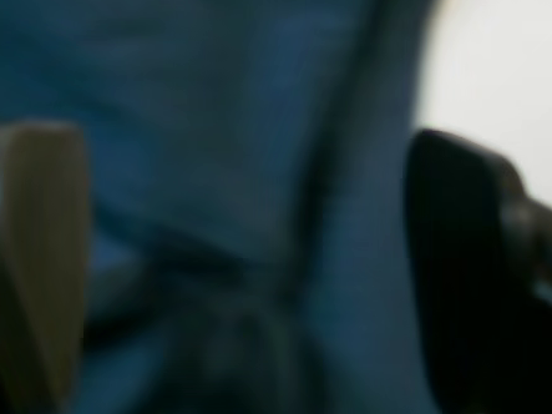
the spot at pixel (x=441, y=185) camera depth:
9.6 cm.
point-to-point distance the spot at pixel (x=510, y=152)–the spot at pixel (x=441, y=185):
9.7 cm.
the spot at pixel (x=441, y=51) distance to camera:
17.8 cm.
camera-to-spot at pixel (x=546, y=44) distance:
18.8 cm.
